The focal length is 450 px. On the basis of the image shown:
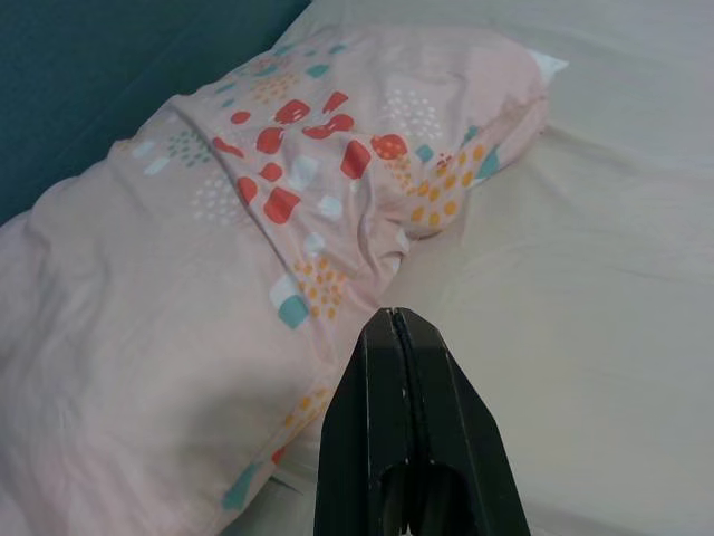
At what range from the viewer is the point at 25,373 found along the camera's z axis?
309mm

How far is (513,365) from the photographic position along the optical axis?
35.4 cm

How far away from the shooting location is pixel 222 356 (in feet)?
1.028

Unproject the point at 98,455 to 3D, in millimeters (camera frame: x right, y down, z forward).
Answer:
(-157, 118, 279)

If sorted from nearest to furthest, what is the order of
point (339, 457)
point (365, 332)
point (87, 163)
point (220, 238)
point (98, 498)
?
point (339, 457)
point (365, 332)
point (98, 498)
point (220, 238)
point (87, 163)

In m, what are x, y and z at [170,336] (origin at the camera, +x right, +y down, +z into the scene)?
(-0.127, 0.051, 0.313)

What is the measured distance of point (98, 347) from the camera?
0.309m

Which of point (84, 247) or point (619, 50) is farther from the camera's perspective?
point (619, 50)

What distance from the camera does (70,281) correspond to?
1.124 ft

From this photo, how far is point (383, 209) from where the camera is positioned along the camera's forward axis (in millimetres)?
371

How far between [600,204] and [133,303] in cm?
41.7

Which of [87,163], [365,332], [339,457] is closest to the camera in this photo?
[339,457]

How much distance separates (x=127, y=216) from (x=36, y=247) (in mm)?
79

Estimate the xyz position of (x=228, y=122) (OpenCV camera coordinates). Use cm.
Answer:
(-11.8, -13.1, 42.4)

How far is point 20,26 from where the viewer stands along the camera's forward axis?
42.3 centimetres

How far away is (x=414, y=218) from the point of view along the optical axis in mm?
399

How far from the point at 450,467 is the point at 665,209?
45.4 cm

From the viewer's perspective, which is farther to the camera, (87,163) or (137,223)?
(87,163)

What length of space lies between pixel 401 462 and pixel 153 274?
0.314 m

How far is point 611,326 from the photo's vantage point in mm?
360

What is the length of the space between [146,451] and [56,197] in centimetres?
26.4

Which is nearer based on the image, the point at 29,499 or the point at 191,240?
the point at 29,499

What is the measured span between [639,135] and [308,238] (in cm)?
37.7
